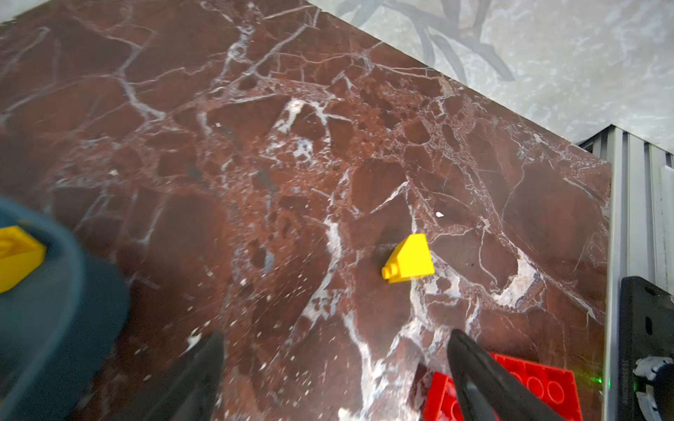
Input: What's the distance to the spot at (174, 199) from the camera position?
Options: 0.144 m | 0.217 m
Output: 0.217 m
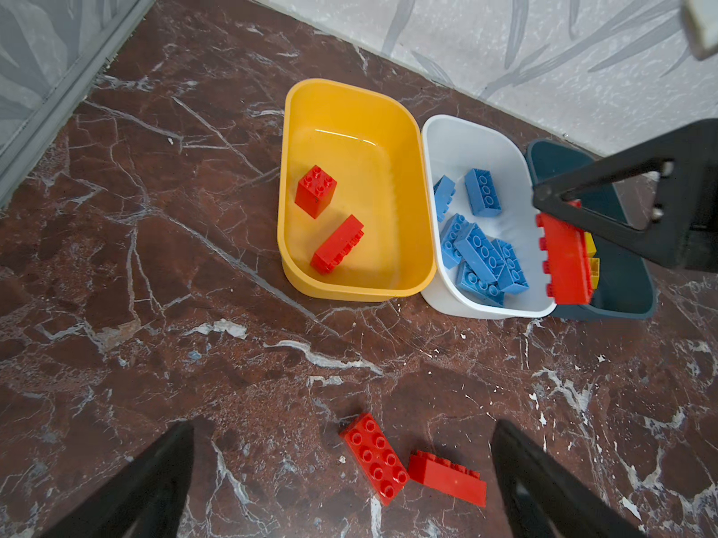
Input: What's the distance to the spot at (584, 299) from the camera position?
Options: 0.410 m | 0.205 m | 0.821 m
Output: 0.205 m
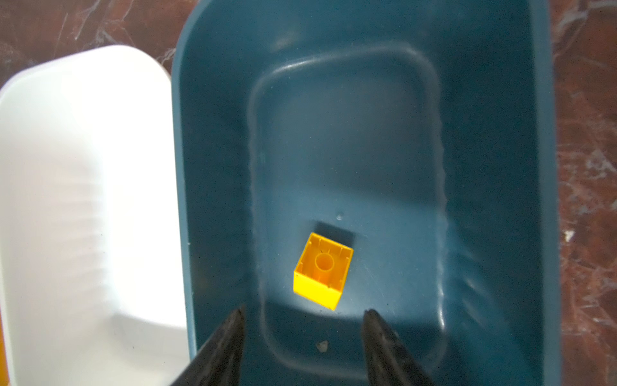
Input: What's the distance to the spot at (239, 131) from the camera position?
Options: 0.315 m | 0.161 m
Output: 0.161 m
